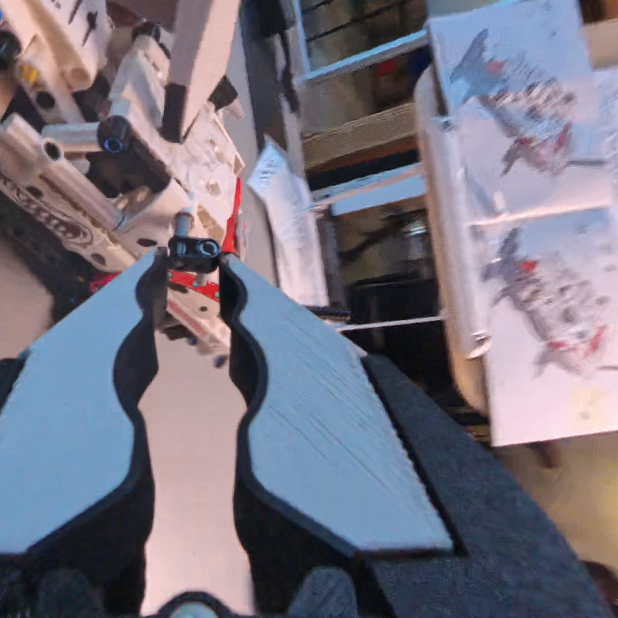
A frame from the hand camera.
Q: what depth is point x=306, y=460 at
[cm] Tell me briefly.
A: Somewhere near 7.7 cm.
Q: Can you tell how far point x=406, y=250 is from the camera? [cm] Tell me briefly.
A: 487.1 cm from the camera.
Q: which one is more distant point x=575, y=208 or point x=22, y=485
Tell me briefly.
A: Looks like point x=575, y=208.
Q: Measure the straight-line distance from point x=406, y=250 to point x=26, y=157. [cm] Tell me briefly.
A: I get 485.5 cm.
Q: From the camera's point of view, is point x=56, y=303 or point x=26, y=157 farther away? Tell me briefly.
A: Farther: point x=56, y=303
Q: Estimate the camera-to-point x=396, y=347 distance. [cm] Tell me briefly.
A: Roughly 247.8 cm.
